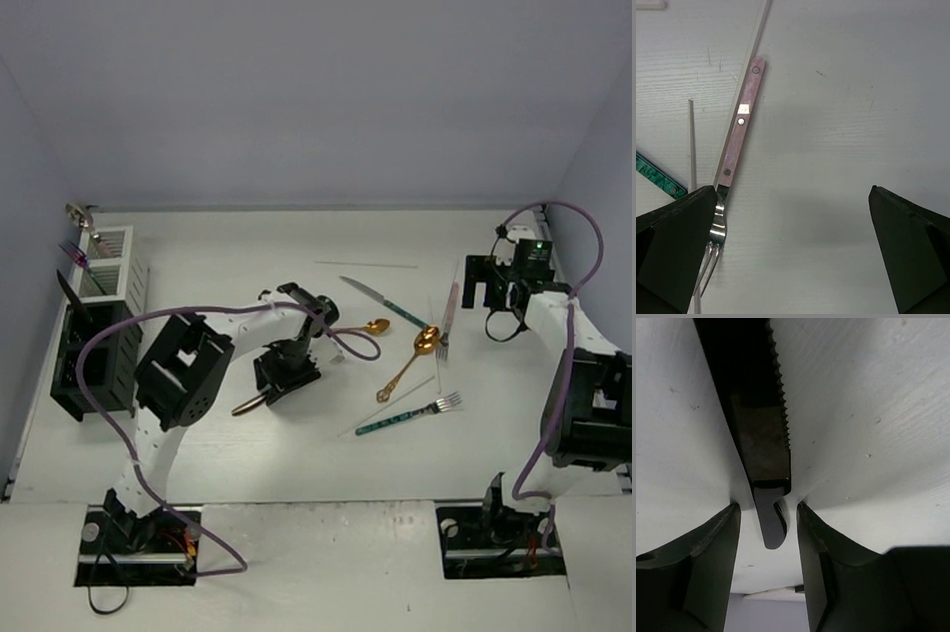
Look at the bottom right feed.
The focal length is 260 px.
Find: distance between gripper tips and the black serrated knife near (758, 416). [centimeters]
approximately 7.9 centimeters
